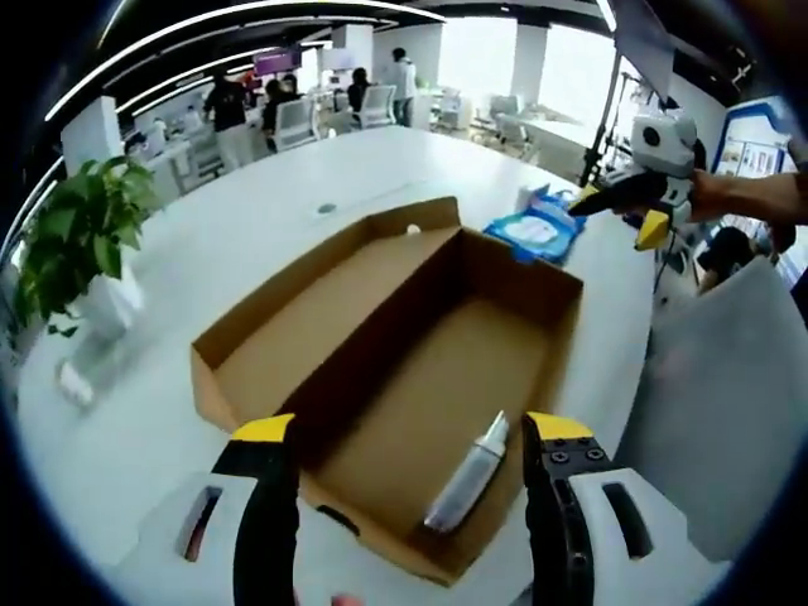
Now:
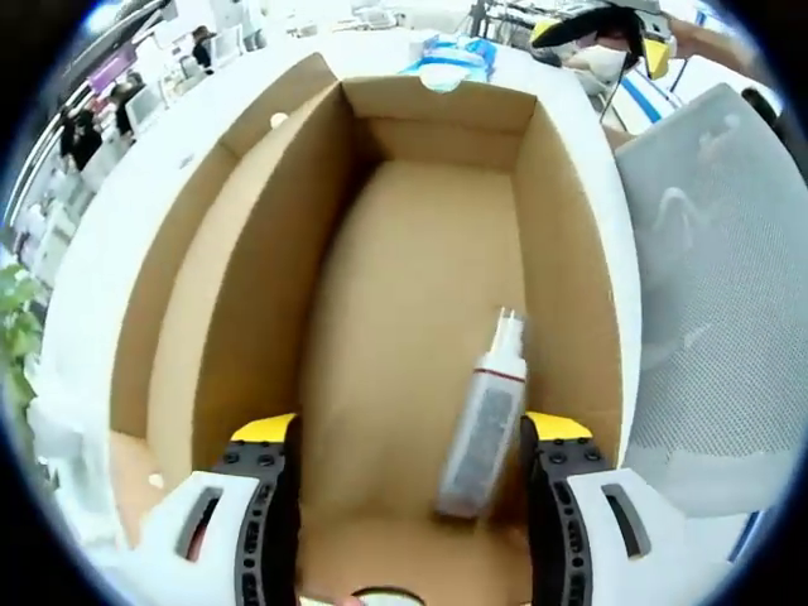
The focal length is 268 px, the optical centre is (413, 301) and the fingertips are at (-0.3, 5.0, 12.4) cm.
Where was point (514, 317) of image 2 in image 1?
[505, 418]
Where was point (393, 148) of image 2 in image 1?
[480, 285]
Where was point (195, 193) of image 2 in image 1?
[330, 249]
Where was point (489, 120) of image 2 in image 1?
[547, 290]
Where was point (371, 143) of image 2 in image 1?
[467, 276]
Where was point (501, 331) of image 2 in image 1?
[496, 425]
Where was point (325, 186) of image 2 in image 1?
[428, 298]
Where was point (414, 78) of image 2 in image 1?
[508, 248]
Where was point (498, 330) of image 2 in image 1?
[494, 424]
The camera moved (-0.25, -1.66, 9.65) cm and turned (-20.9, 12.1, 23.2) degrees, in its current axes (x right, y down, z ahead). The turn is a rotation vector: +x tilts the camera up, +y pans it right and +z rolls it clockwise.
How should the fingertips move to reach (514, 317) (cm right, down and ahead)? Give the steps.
Same point in image 1: (505, 418)
Lens distortion: too large to triangulate
Depth by eye ≈ 15.3 cm
Right of the camera ≈ 6.1 cm
Down from the camera ≈ 1.0 cm
From the fingertips = (right, down, depth) − fingertips = (6.1, 1.0, 15.3) − (-0.3, 5.0, 12.4) = (6.4, -4.0, 2.9) cm
Would the fingertips close on that exact spot? no
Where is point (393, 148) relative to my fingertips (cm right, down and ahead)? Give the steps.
Same point in image 1: (480, 285)
Lens distortion: too large to triangulate
Depth by eye ≈ 20.7 cm
Right of the camera ≈ -1.7 cm
Down from the camera ≈ -13.4 cm
From the fingertips = (right, down, depth) − fingertips = (-1.7, -13.4, 20.7) − (-0.3, 5.0, 12.4) = (-1.4, -18.4, 8.3) cm
Would the fingertips close on that exact spot? no
